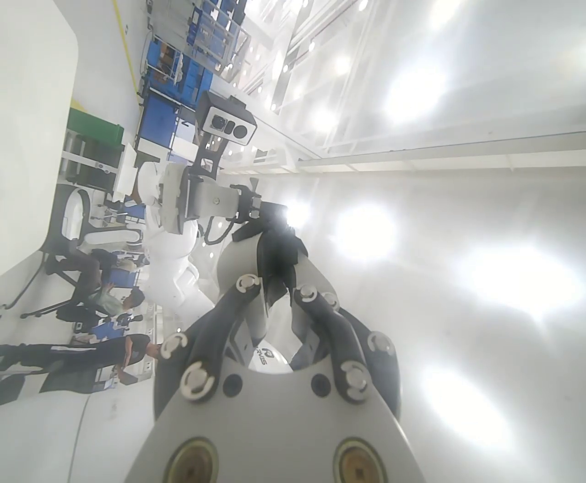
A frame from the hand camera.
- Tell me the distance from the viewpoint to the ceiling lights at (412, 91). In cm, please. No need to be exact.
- Roughly 243 cm.
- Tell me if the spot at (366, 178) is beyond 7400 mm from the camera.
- Nope
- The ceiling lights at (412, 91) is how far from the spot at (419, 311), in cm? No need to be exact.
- About 254 cm.
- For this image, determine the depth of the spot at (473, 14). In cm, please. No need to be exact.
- About 213 cm from the camera.
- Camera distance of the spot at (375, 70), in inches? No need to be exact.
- 119 in.
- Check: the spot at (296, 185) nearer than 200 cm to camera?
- Nope
